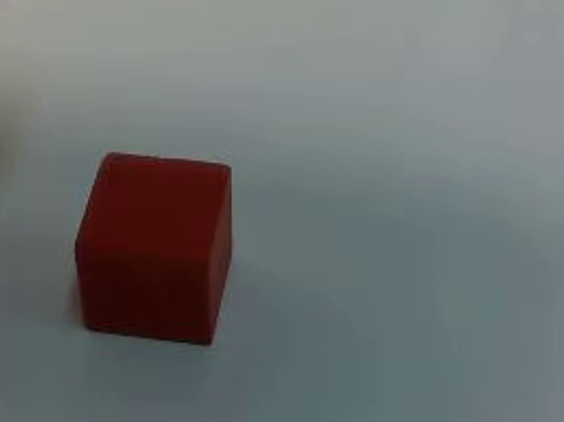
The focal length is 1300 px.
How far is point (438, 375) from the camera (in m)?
0.48
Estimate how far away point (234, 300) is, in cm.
51.0
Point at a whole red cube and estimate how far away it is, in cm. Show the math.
Position in the image: (157, 247)
Edge pixels: (143, 336), (163, 159)
Apparent size = sqrt((163 - 143)^2 + (336 - 159)^2) = 178 px
True size ≈ 6.7 cm
Depth = focal length * true size / apparent size = 1300 * 6.7 / 178 = 48.9 cm
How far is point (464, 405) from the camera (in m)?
0.47
